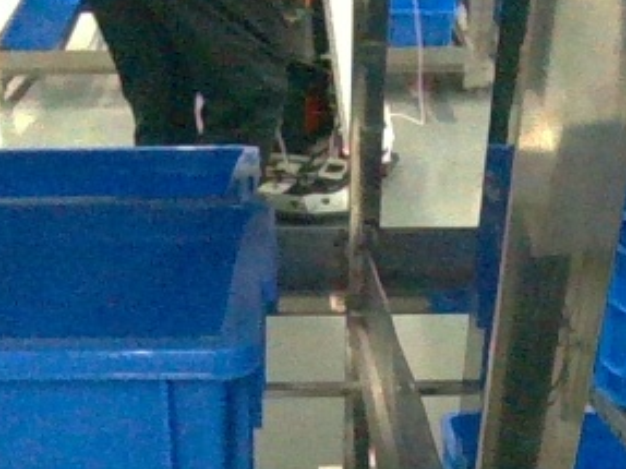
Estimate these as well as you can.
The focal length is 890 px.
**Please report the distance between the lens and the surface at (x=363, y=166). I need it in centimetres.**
Roughly 104.2 cm.

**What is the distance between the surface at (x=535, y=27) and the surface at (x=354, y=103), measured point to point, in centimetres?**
I'd say 77.3 cm.

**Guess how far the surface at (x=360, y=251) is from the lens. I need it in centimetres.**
It's about 107.7 cm away.

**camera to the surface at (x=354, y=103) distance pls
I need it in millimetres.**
About 1021 mm from the camera.

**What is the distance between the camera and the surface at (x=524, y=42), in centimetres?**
Looks like 25.8 cm.

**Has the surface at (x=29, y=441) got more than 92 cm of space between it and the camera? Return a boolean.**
false

